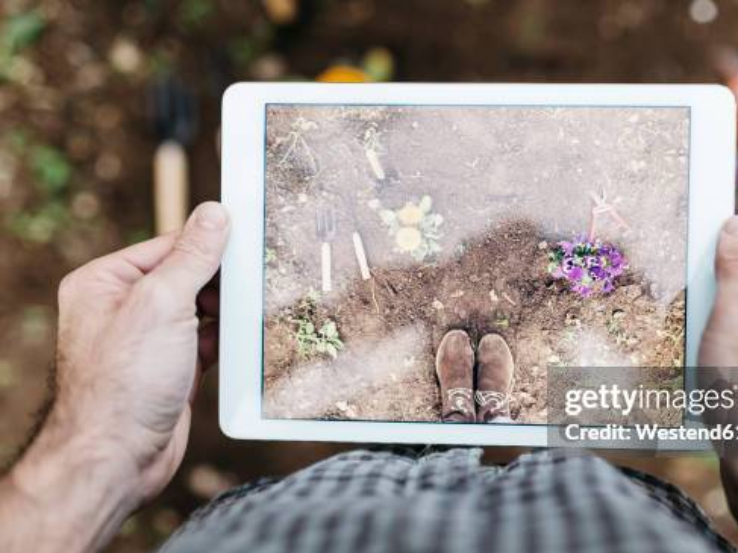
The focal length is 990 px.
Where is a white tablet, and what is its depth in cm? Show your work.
Pixel: (456, 247)
Endpoints: (225, 297), (734, 188)
Size in the image = √((734 - 225)² + (297 - 188)²) = 521 px
True size ≈ 24.3 cm
Depth = focal length · true size / size in the image = 990 · 24.3 / 521 = 46.2 cm
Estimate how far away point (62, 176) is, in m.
0.592
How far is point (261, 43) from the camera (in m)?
0.584
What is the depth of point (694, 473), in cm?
59.2
